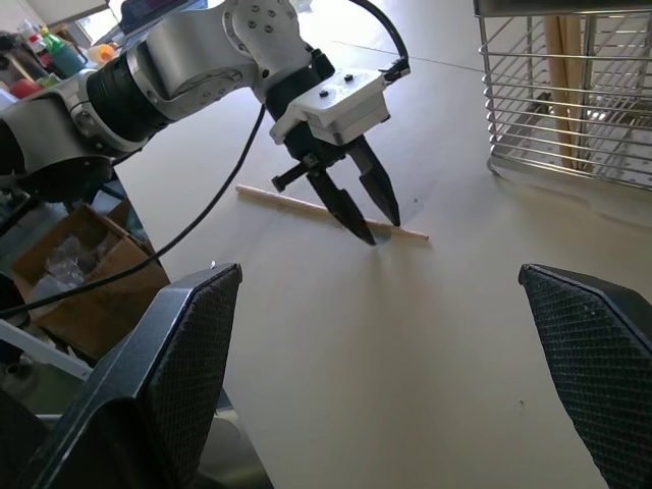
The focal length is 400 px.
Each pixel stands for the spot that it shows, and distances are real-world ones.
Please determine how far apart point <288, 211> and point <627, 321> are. 33.7 centimetres
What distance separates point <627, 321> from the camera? 6.6 centimetres
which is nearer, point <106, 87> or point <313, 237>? point <106, 87>
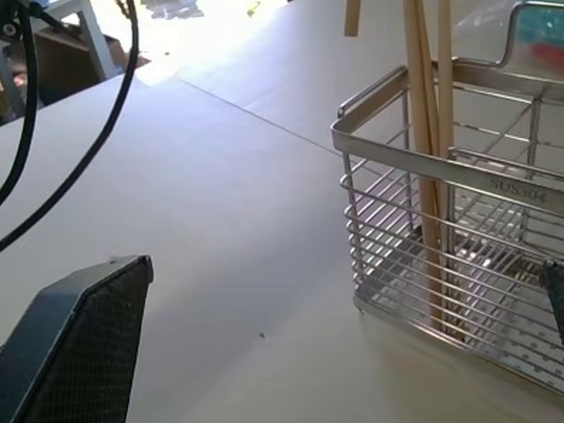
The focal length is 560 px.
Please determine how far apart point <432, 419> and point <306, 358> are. 8.2 centimetres
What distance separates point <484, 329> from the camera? 32.3 centimetres
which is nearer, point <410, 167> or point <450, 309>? point <410, 167>
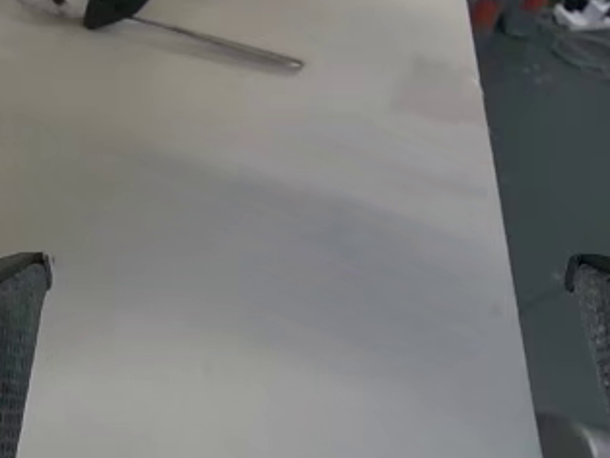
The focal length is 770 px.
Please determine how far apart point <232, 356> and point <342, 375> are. 4.5 centimetres
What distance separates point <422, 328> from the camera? 33.3 centimetres
